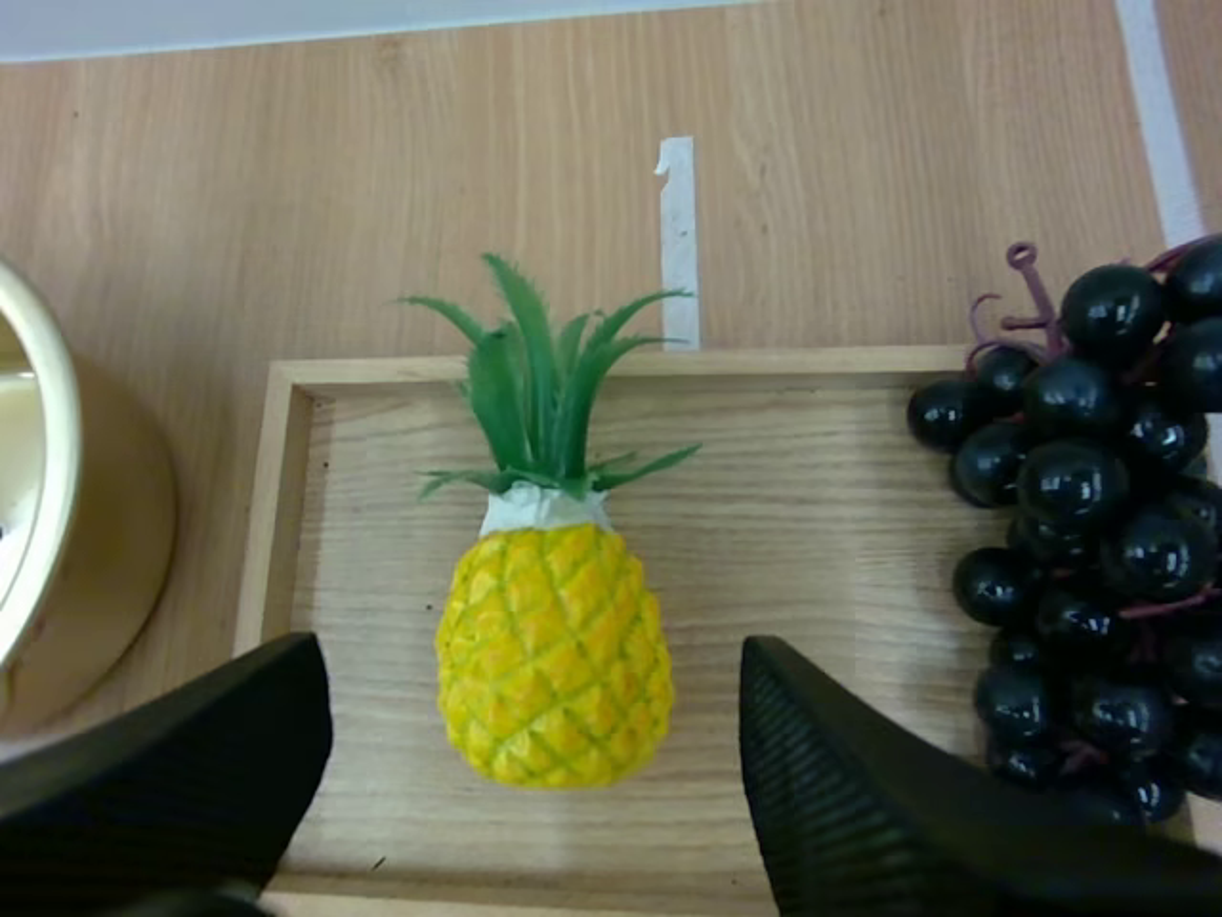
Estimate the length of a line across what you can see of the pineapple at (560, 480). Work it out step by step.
Physical size ≈ 11.0 cm
Edge pixels: (546, 315), (586, 785)
Apparent size = √((586 - 546)² + (785 - 315)²) = 472 px
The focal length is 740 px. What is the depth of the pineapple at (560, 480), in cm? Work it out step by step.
Distance = focal length · physical size / apparent size = 740 · 11.0 / 472 = 17.2 cm
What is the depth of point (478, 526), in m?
0.230
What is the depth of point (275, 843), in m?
0.098
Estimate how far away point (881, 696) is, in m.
0.207
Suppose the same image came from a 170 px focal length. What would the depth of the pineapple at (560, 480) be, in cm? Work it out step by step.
Distance = focal length · physical size / apparent size = 170 · 11.0 / 472 = 4.0 cm
